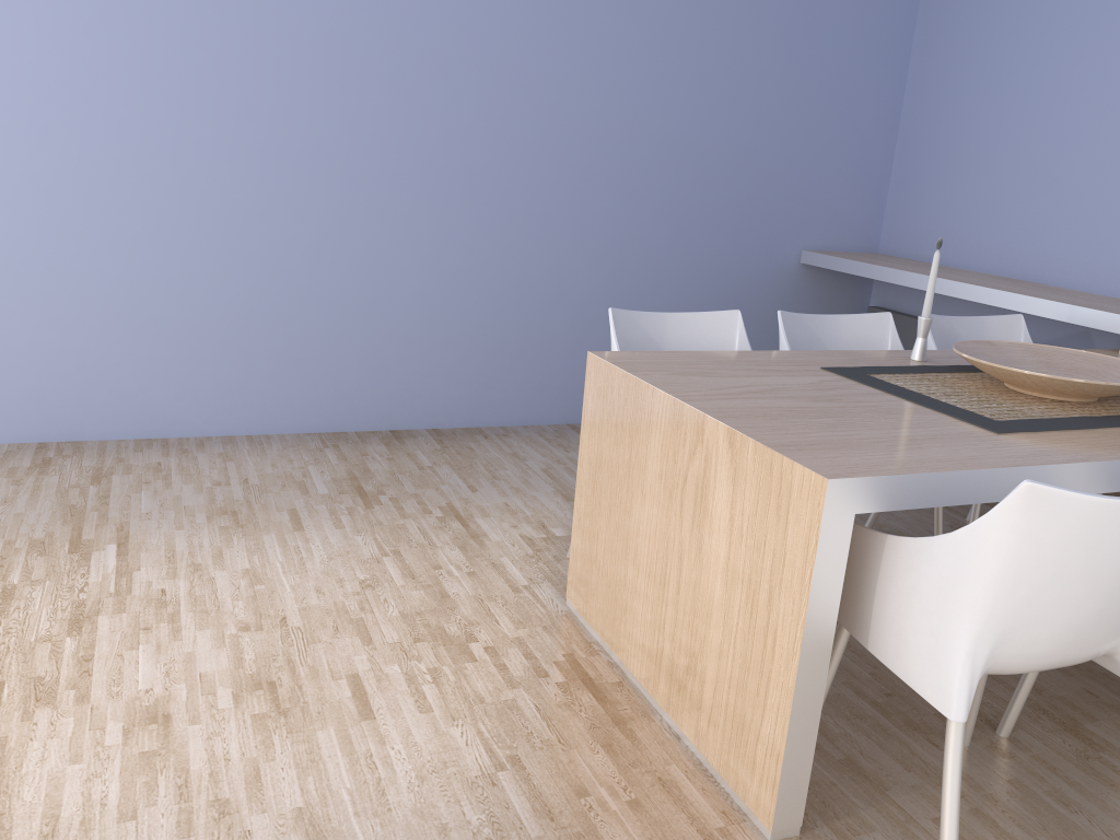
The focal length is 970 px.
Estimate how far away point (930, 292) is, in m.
2.695
